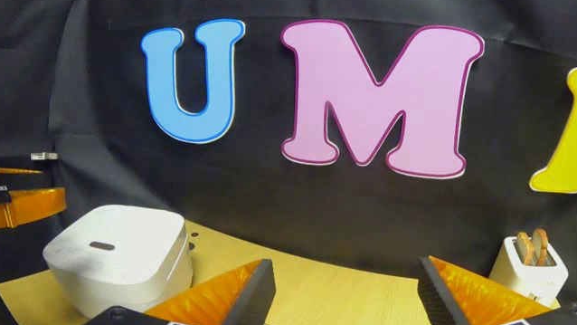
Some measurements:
3D dist the point at x=241, y=125 to the point at x=521, y=203: 62.2 centimeters
distance camera to the point at x=521, y=203: 44.1 centimeters
the point at x=154, y=48 distance to camera: 62.1 centimeters
range to the point at x=104, y=90: 77.8 centimeters
depth at the point at x=241, y=125: 60.7 centimeters
